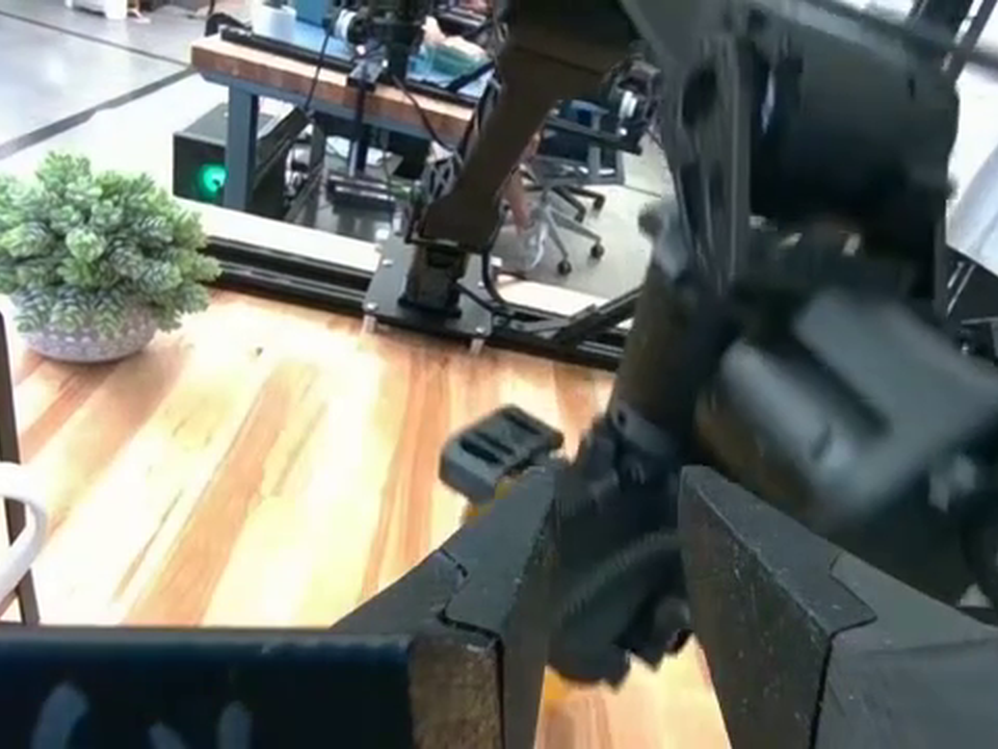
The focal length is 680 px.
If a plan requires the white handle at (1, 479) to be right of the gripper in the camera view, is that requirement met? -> No
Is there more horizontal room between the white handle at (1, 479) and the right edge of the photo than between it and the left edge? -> Yes
